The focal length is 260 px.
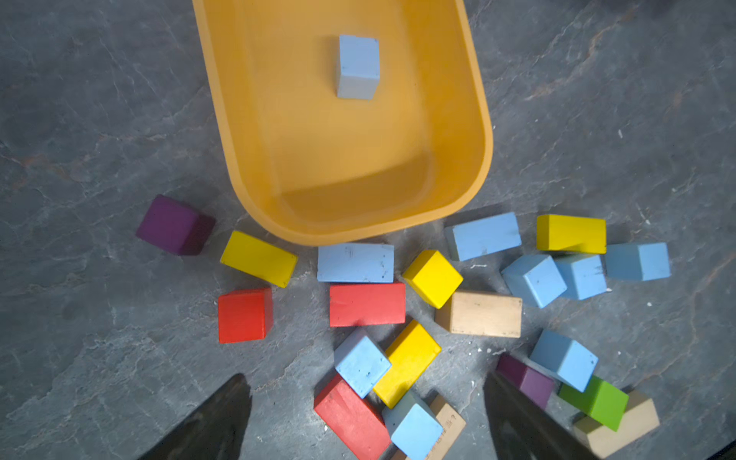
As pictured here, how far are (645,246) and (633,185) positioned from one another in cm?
7.4

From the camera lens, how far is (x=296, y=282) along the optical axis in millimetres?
207

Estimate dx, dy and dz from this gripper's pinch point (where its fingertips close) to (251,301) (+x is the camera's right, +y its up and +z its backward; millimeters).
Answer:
(-77, 7, -78)

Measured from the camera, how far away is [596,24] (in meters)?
0.27

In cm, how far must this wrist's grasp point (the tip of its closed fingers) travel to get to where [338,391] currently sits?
11.7

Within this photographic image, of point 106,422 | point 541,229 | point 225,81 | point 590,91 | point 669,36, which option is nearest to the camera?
point 225,81

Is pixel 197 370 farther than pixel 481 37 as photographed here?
No

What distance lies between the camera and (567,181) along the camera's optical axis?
0.25 metres

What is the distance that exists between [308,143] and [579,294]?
0.25 metres

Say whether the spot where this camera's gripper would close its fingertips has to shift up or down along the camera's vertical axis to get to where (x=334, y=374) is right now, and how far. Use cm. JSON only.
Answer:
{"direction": "down", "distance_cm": 5.7}

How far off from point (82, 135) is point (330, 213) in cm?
18.8

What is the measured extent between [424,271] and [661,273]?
0.22 metres

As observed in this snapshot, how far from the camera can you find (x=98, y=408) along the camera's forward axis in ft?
0.59

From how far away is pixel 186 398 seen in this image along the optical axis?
0.19 metres

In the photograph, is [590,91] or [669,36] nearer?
[590,91]

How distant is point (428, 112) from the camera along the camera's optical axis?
0.22 metres

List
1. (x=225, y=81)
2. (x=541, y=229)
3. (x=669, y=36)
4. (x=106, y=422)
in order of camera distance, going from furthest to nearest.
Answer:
(x=669, y=36) → (x=541, y=229) → (x=106, y=422) → (x=225, y=81)

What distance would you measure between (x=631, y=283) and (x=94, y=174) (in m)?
0.48

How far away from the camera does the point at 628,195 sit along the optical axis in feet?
0.86

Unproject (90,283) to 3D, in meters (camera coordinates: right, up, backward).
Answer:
(-0.198, -0.034, -0.184)

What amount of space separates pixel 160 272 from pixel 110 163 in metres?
0.09

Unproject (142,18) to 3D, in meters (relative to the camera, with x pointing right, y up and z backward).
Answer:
(-0.174, 0.155, -0.200)

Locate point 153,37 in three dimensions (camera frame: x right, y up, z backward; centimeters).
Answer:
(-16.6, 14.2, -20.0)

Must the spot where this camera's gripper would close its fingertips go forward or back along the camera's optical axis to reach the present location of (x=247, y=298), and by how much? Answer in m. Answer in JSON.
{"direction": "forward", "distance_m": 0.078}

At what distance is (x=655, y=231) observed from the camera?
0.27m

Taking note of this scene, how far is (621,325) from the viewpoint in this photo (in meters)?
0.25

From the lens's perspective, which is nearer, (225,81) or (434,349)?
(225,81)
